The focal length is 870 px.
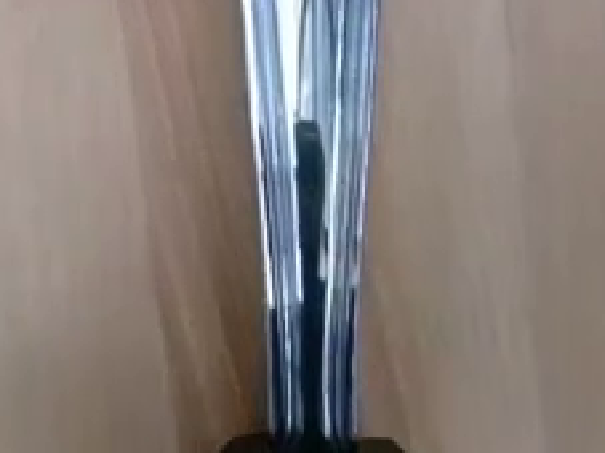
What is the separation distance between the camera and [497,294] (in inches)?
4.29

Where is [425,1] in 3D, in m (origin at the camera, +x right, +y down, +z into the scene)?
(0.014, -0.026, 0.108)

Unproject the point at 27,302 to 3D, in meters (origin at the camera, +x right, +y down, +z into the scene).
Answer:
(-0.033, 0.009, 0.101)

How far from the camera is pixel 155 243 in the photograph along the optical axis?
0.103 metres

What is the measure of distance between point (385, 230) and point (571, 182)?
0.024 metres

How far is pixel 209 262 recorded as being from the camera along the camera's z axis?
104 mm

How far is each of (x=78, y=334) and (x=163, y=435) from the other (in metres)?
0.016

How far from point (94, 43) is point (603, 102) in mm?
62

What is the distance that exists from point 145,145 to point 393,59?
0.031 meters

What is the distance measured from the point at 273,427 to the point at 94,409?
0.022 m

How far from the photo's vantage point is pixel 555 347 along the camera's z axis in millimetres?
111

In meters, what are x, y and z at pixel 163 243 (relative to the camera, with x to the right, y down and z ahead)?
(-0.017, 0.002, 0.103)

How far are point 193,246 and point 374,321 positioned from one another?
0.024 m

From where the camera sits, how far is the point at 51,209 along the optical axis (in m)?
0.101

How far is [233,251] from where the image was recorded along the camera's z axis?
10.5cm

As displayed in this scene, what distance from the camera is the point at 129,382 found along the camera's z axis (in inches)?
4.04

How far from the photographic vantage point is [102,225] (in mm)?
102

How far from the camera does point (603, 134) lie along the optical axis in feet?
0.367
